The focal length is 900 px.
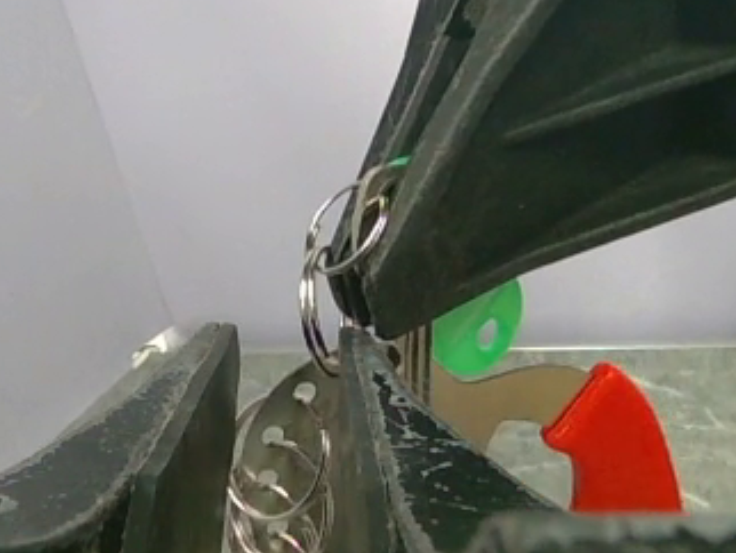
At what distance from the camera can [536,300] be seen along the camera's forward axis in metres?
0.849

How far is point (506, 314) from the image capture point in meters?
0.169

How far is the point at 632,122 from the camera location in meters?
0.160

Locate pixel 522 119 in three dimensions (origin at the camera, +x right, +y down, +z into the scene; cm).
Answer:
(2.5, -2.5, 14.6)

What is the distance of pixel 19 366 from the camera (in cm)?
82.1

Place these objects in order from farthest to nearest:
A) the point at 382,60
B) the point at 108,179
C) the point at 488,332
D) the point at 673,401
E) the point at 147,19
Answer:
the point at 108,179
the point at 147,19
the point at 382,60
the point at 673,401
the point at 488,332

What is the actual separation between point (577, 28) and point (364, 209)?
45mm

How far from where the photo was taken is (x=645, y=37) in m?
0.155

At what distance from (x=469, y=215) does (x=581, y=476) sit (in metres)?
0.068

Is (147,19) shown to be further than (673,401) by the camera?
Yes

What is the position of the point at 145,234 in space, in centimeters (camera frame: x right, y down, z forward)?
(-24.5, -4.7, 97.5)

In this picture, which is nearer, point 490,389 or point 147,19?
point 490,389

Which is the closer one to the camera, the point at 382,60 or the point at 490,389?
the point at 490,389

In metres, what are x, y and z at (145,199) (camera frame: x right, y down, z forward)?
(-0.240, -0.083, 0.952)

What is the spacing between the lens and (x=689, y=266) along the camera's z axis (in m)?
0.787

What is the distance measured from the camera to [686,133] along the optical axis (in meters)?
0.167

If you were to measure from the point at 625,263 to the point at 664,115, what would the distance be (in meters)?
0.664

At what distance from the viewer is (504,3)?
0.459 feet

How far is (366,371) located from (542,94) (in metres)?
0.056

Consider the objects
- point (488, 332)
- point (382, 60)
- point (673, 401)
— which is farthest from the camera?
point (382, 60)

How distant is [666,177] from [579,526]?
0.145 m

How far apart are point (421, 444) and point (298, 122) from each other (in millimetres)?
773

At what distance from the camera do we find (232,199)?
35.91 inches
